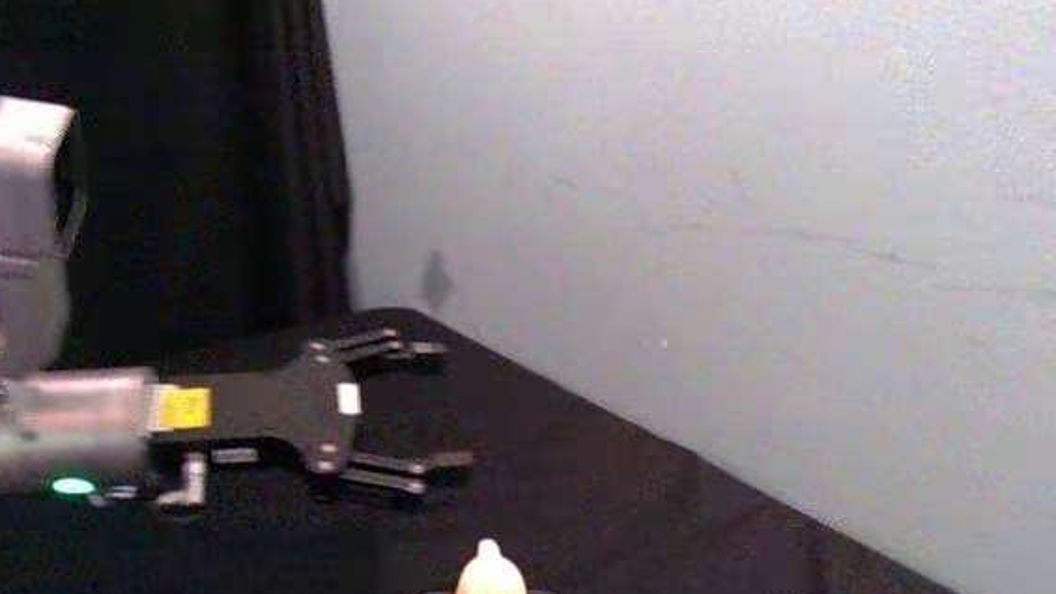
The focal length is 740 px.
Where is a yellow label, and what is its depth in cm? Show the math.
Position in the image: (185, 410)
Opposite edges: (160, 410), (209, 407)
Size in the image = √((209 − 160)² + (410 − 407)²) = 49 px
Actual size ≈ 2.2 cm
Distance from the camera = focal length × actual size ÷ size in the image = 740 × 2.2 ÷ 49 = 33.2 cm
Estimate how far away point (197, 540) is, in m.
0.475
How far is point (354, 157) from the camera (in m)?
0.913
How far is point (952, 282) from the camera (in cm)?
37.4
